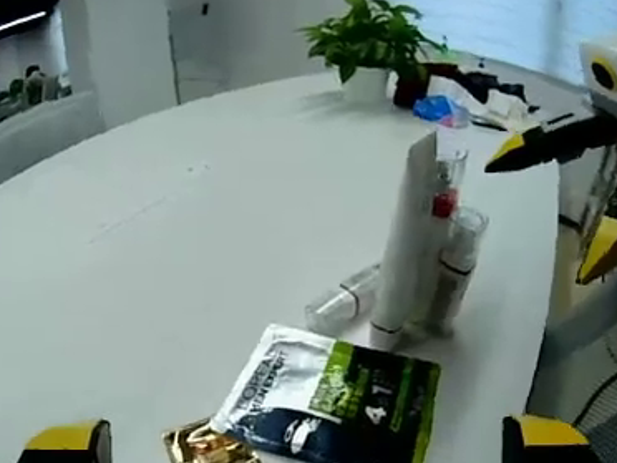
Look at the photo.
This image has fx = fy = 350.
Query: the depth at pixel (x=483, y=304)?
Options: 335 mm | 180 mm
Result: 335 mm
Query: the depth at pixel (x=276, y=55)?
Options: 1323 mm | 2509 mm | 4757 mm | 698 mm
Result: 2509 mm
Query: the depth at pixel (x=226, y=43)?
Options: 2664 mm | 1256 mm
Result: 2664 mm
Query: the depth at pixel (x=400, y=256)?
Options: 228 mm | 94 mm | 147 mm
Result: 228 mm
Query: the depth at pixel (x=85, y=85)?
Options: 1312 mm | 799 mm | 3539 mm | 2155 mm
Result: 2155 mm
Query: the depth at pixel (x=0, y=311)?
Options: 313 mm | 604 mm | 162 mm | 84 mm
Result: 313 mm
